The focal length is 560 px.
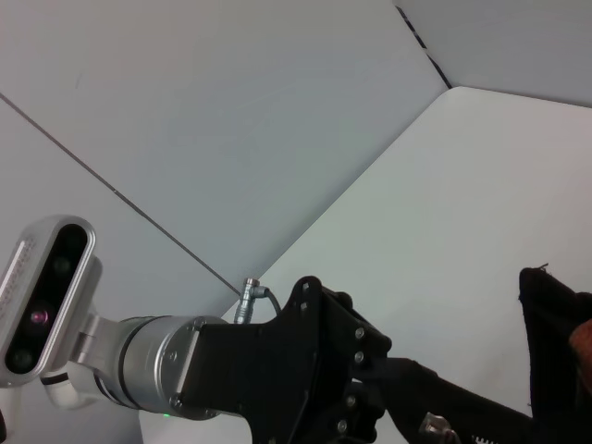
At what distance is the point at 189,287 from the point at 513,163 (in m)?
0.424

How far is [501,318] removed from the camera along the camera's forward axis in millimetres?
464

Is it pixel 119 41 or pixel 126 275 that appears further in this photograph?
pixel 126 275

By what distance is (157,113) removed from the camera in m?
0.646

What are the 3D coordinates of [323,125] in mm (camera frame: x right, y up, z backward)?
(27, 128, -730)

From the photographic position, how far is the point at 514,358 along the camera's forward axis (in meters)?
0.432

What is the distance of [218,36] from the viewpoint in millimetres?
642

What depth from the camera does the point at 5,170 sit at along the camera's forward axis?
1.988 ft

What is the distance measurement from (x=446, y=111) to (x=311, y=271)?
0.898 feet

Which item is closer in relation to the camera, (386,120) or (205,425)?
(205,425)

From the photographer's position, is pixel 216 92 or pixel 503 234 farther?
pixel 216 92

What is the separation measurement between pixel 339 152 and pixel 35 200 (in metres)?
0.374

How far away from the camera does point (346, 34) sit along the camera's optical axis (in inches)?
27.61

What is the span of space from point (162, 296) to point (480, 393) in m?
0.434

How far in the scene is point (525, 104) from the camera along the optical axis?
2.082ft

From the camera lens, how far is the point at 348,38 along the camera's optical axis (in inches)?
27.71

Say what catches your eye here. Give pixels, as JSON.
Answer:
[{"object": "zipper", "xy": [435, 426]}]

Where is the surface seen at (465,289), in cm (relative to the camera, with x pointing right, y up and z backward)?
(14.8, -5.9, -50.8)
